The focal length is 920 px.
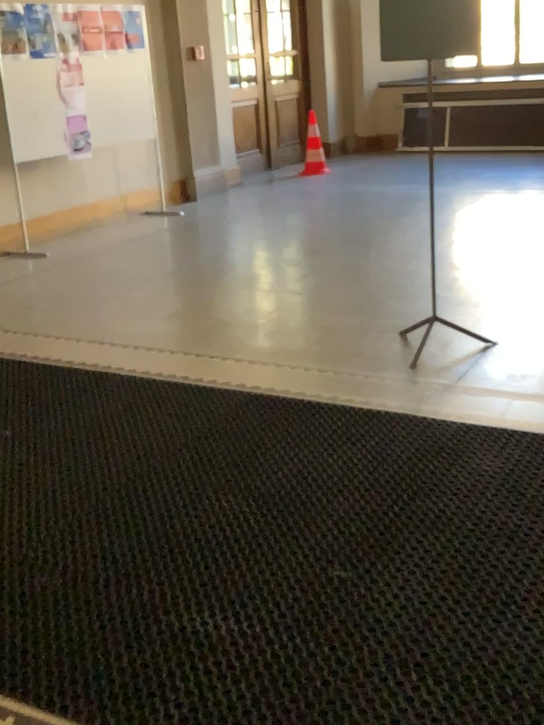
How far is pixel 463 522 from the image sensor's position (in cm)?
296

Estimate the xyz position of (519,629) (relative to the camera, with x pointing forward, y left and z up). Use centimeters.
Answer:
(243, -65, -70)

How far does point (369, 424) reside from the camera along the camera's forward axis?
3761 millimetres

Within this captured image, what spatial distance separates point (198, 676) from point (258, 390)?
1.98m

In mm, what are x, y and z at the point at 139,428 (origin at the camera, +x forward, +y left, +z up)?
(3880, 554, -274)

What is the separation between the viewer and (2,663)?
8.04ft

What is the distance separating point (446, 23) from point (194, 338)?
2065 millimetres

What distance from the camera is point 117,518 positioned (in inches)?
124

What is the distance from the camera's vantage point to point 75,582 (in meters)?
2.79

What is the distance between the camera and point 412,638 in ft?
7.98

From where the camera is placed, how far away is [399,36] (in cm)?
418

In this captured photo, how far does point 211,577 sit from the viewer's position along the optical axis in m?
2.77

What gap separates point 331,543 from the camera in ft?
9.52

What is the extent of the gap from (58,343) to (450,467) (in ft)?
8.28

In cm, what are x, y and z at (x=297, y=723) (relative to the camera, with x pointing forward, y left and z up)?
(218, -6, -83)
